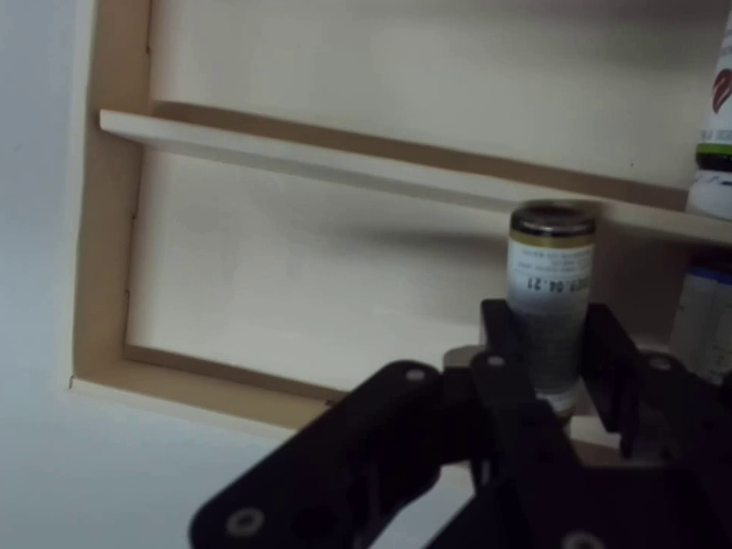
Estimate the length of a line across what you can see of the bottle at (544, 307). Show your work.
Real size ≈ 2.2 cm
Edge pixels: (507, 304), (585, 312)
Apparent size = √((585 − 507)² + (312 − 304)²) = 78 px
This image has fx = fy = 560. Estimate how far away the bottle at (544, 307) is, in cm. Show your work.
Distance = focal length × real size / apparent size = 560 × 2.2 / 78 = 15.8 cm
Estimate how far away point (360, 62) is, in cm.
18.8
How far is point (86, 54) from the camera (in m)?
0.175
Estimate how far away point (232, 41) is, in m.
0.190
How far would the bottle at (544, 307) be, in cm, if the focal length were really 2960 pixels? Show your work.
Distance = focal length × real size / apparent size = 2960 × 2.2 / 78 = 83.5 cm
